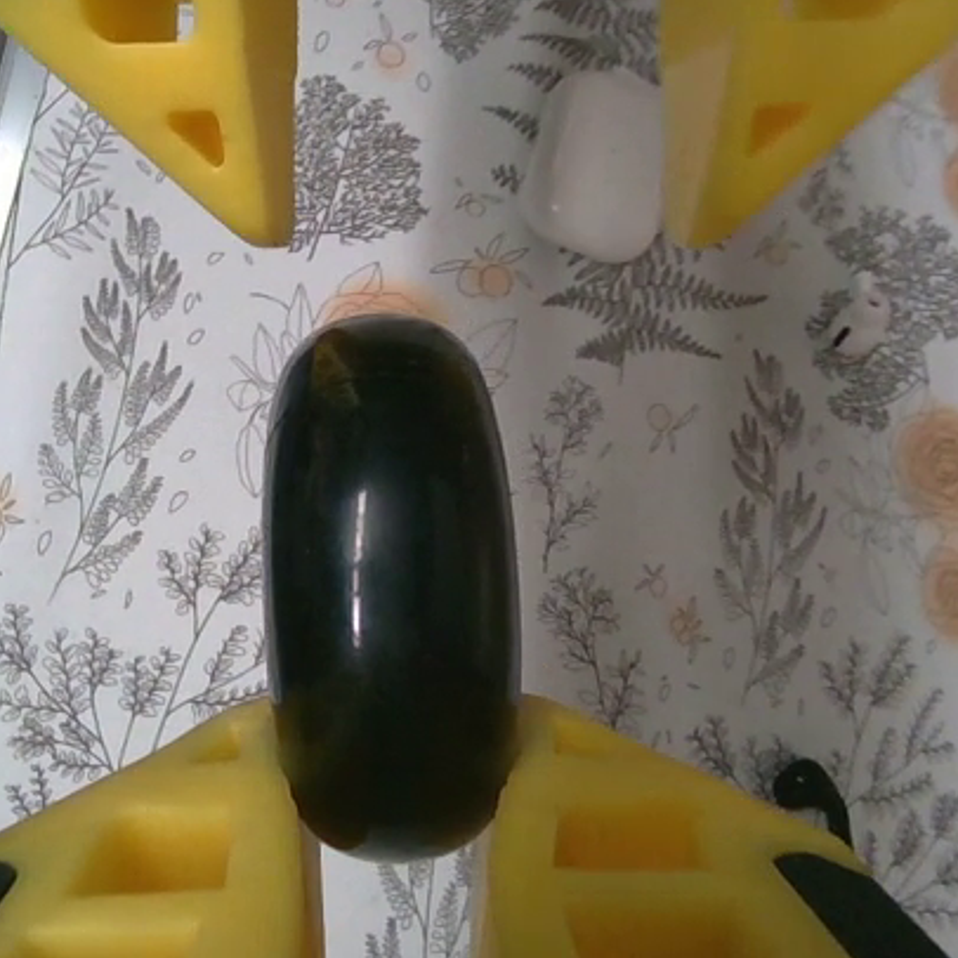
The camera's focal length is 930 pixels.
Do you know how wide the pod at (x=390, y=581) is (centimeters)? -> 2
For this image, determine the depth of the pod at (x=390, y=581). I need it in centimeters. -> 7
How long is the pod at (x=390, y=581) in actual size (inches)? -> 2
